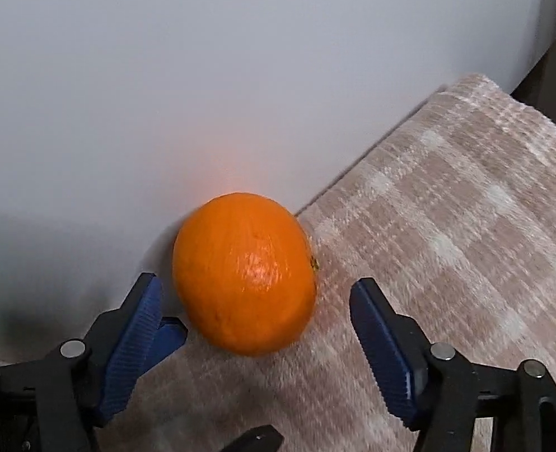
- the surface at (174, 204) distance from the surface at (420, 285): 12.0 cm.
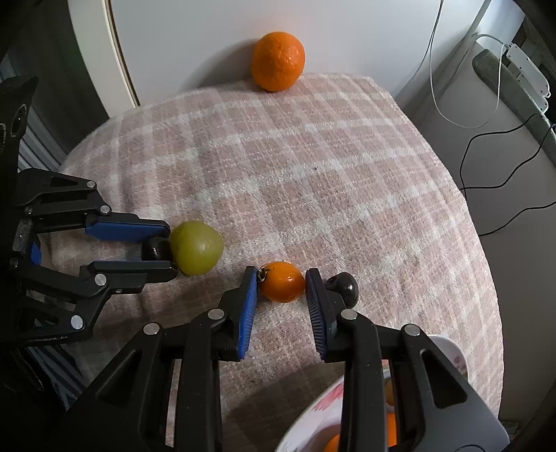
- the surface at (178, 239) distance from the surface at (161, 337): 6.5 cm.
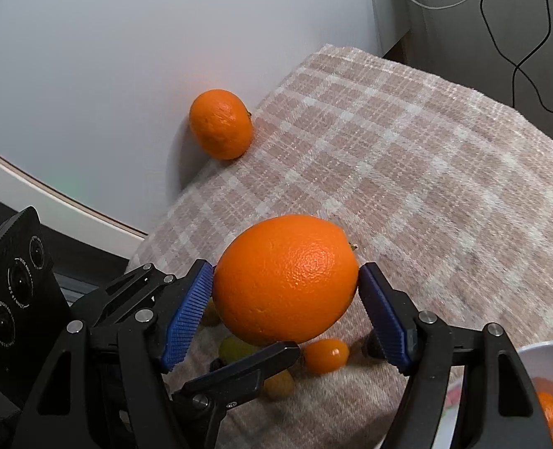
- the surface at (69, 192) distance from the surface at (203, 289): 23.1 cm.
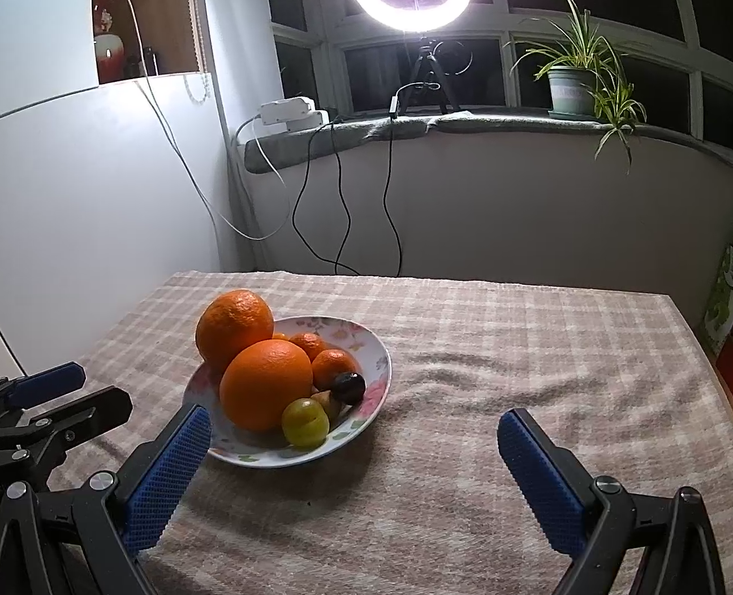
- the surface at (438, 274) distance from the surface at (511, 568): 63.5 cm.
